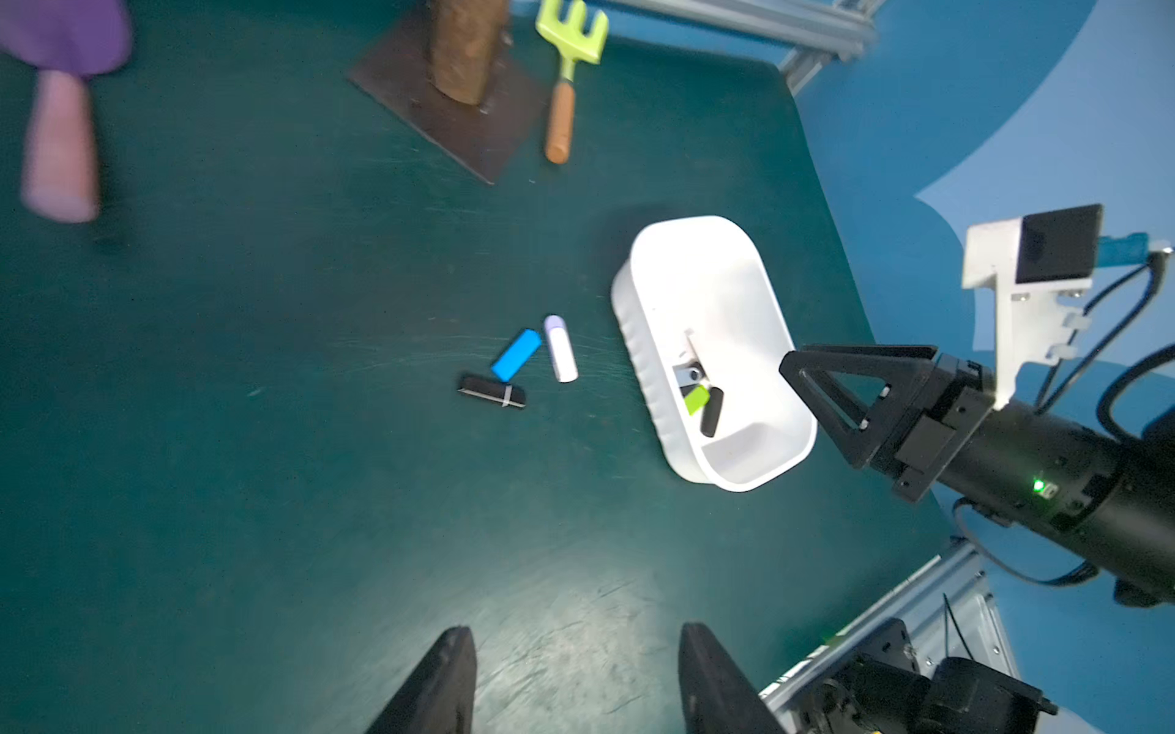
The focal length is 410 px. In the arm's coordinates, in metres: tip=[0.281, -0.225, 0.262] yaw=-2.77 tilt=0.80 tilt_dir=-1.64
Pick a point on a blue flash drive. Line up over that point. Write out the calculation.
Blue flash drive: at (528, 342)
Where the gripper would land: (452, 524)
Error right in the picture ≈ 0.053 m
Error up in the picture ≈ 0.142 m
Picture right, in the arm's axes = (cos(yaw), sin(yaw)) = (cos(-2.77), sin(-2.77)) = (-0.932, -0.363)
Picture up, in the arm's axes = (-sin(yaw), cos(yaw)) = (0.363, -0.932)
Move = error right * picture right + error up * picture up = 0.053 * (-0.932, -0.363) + 0.142 * (0.363, -0.932) = (0.002, -0.152) m
Target = tip + move = (0.281, -0.225) + (0.002, -0.152) = (0.283, -0.377) m
Distance to move = sqrt(0.002^2 + (-0.152)^2) = 0.152 m
Lined up already (within 0.02 m)? 0.152 >= 0.02, so no
